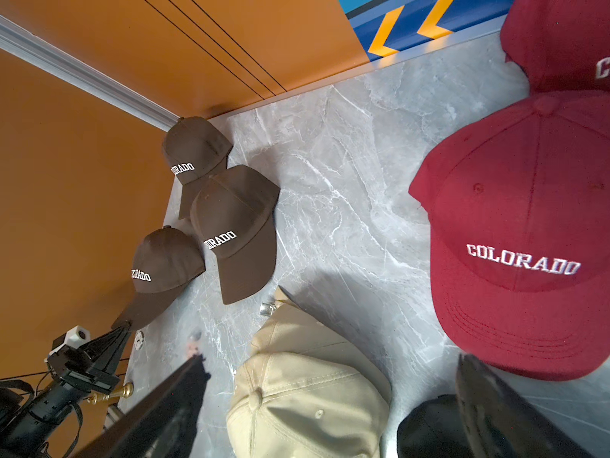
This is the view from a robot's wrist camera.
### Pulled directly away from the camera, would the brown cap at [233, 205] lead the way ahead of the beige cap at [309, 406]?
Yes.

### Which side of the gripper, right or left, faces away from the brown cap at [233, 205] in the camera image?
Right.

